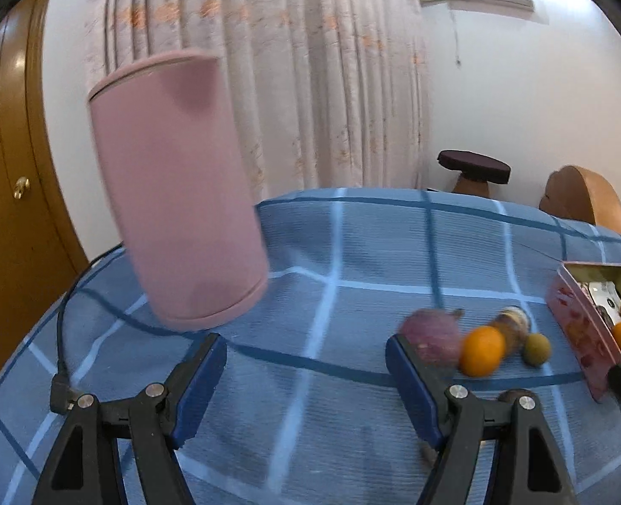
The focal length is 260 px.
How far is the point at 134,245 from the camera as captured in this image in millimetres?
180

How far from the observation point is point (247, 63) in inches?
30.67

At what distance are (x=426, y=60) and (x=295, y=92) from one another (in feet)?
5.58

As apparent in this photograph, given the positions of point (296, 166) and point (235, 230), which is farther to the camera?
point (296, 166)

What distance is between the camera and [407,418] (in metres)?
0.14

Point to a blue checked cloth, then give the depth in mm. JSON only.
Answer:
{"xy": [344, 252], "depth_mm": 284}

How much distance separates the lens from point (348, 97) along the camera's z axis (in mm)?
1218

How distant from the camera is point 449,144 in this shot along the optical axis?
2110 millimetres

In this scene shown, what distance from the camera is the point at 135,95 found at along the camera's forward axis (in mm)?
119

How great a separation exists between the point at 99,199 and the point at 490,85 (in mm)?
2804

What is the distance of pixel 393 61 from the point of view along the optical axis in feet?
4.83

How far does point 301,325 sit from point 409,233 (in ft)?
0.51

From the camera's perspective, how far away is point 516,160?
1.73m

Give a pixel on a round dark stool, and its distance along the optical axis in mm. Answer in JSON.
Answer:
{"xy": [474, 167], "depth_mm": 1590}

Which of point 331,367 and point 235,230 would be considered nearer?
point 331,367

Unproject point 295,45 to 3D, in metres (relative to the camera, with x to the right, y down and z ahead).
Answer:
(-0.060, -0.924, 0.896)

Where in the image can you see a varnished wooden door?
(4, 212)

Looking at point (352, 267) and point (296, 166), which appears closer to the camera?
point (352, 267)

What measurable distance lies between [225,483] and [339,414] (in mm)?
85

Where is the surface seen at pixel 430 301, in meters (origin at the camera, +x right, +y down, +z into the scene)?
(0.113, 0.045, 0.226)
